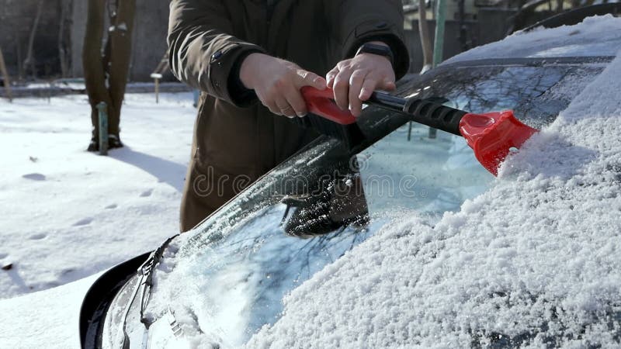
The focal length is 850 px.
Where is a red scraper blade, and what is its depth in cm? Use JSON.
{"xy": [494, 136], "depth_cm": 127.2}
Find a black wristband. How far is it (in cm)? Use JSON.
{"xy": [377, 51], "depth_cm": 153.0}
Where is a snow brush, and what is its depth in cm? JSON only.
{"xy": [434, 116], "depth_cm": 131.1}
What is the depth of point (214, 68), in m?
1.631
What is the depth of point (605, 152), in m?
1.242
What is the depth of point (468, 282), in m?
1.143
